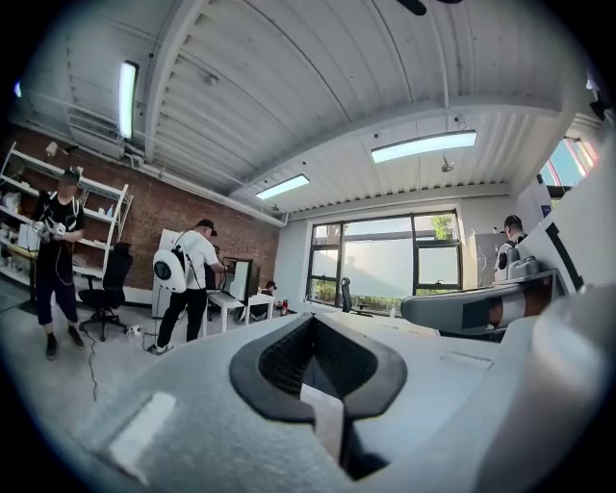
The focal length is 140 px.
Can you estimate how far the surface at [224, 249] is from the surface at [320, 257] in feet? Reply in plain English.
Taking depth into account, the surface at [320, 257] and the surface at [224, 249] are 7.9 feet apart.
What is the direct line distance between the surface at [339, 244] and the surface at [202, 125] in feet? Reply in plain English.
The distance from the surface at [339, 244] to the surface at [202, 125] is 11.4 feet.
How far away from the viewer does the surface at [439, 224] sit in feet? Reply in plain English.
The z-distance from the camera to the surface at [439, 224] is 7.7 feet.
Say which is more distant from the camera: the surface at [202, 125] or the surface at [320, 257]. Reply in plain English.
As for the surface at [202, 125] and the surface at [320, 257], the farther away is the surface at [320, 257].
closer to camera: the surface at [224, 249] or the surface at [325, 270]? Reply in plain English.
Of the surface at [224, 249] and the surface at [325, 270], the camera is closer to the surface at [224, 249].
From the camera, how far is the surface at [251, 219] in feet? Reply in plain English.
The camera sees the surface at [251, 219] at a depth of 12.4 feet.
